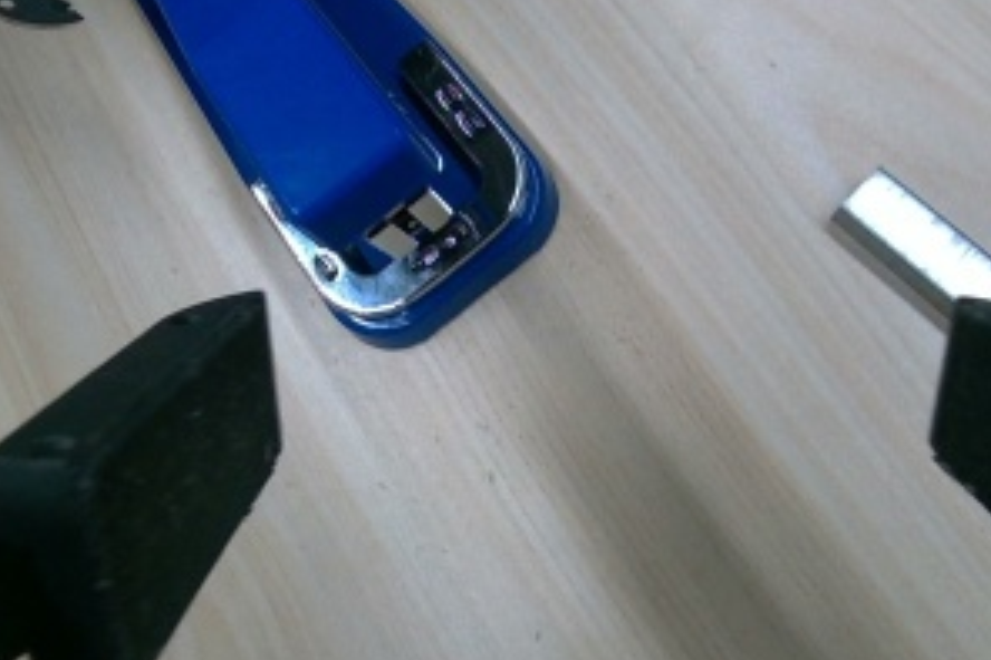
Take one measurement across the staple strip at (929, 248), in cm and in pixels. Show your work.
Actual size: about 1.4 cm
Opposite edges: (903, 281), (950, 223)
Size in pixels = sqrt((950 - 903)^2 + (281 - 223)^2) = 75 px
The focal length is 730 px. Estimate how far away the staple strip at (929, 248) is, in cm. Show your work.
Distance = focal length * actual size / size in pixels = 730 * 1.4 / 75 = 13.6 cm
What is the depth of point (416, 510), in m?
0.16
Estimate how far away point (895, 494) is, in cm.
14.4
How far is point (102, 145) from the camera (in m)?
0.19
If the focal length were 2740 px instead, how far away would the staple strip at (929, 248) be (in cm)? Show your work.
Distance = focal length * actual size / size in pixels = 2740 * 1.4 / 75 = 51.1 cm
